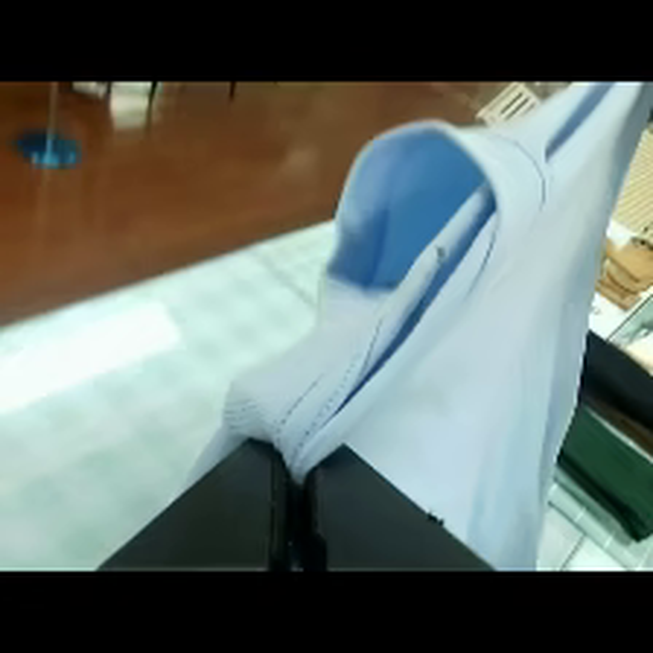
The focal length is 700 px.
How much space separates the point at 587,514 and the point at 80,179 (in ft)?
5.064

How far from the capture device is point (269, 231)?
6.791 feet

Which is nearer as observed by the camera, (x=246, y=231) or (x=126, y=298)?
(x=126, y=298)

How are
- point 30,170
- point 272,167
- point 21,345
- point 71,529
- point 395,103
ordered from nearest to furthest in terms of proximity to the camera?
point 71,529, point 21,345, point 30,170, point 272,167, point 395,103

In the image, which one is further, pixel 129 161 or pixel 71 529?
pixel 129 161

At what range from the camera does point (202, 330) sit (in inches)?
38.29

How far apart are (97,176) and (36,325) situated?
3.932 ft

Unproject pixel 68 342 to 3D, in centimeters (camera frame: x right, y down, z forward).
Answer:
(-29.5, 0.6, 87.5)

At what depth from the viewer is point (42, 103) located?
2158 mm

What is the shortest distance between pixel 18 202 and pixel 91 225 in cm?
18.4

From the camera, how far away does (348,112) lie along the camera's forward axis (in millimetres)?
2987

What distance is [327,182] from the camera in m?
2.434

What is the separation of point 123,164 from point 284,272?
1.120m

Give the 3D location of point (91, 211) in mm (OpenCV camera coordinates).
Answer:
(-557, -332, 1835)

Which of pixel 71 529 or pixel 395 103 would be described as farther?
pixel 395 103

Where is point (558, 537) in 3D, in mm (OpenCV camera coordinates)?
(340, 268, 938)

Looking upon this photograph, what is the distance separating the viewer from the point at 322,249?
1229 millimetres

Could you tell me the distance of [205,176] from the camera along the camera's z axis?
2.173 meters

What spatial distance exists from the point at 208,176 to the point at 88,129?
388 mm

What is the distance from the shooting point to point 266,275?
3.663ft

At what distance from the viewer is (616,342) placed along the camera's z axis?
53.89 inches

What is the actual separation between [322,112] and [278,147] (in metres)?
0.495

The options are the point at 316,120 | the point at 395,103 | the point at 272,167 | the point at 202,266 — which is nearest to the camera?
the point at 202,266
